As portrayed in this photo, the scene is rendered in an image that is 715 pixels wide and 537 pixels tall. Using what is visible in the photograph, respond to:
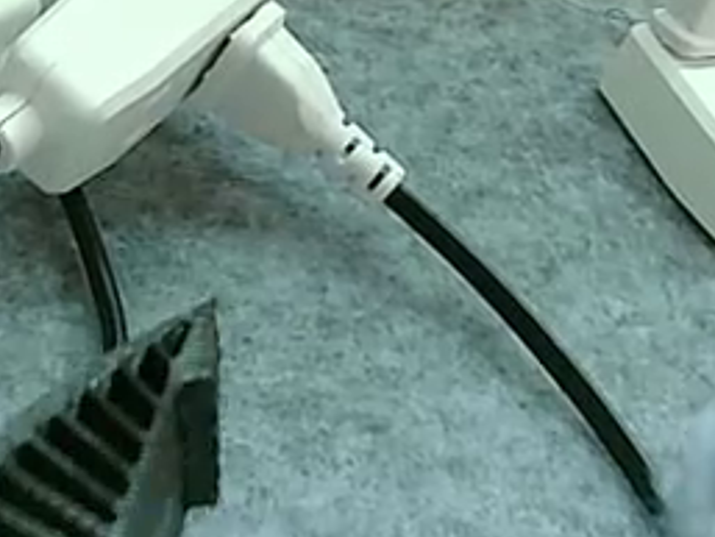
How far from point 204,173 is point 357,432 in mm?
57

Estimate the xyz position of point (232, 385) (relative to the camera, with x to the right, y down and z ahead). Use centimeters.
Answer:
(-2.0, 1.9, 20.2)

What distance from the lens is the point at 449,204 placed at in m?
0.243

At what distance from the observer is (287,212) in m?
0.229

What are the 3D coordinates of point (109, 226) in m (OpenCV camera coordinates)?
(-0.043, -0.007, 0.215)

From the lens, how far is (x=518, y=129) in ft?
0.862

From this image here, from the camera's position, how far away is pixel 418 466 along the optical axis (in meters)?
0.203

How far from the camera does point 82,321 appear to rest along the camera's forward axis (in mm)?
201

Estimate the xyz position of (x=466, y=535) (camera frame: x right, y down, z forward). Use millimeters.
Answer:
(17, 41, 198)

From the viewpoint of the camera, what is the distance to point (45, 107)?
0.606 feet

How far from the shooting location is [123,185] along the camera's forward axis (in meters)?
0.222

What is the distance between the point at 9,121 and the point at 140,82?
0.066 ft

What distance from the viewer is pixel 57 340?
0.198 meters

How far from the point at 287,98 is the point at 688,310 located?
8.9cm

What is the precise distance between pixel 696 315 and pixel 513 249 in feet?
0.121

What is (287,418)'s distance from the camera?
0.661 ft
